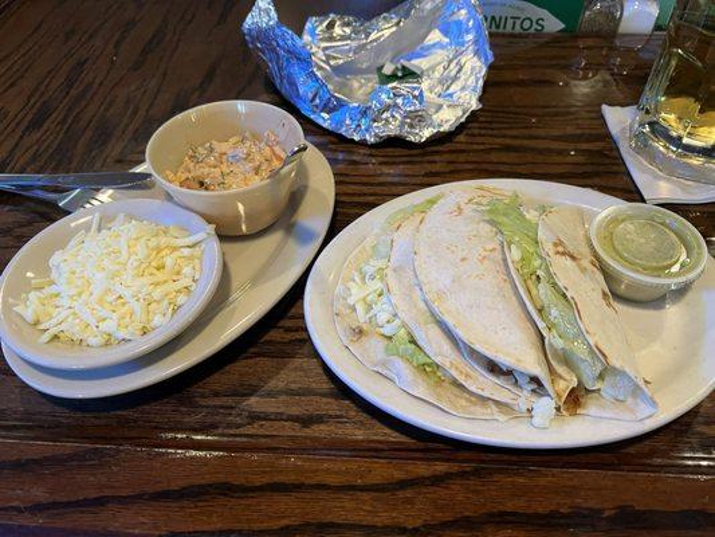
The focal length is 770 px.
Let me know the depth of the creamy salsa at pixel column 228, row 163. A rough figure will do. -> 53 centimetres
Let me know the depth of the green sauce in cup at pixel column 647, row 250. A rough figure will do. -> 48 centimetres
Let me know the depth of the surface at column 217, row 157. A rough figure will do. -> 54 centimetres
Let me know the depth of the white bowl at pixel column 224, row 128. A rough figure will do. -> 56 centimetres
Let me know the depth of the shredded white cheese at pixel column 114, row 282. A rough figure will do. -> 46 centimetres
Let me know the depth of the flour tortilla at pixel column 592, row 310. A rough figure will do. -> 43 centimetres
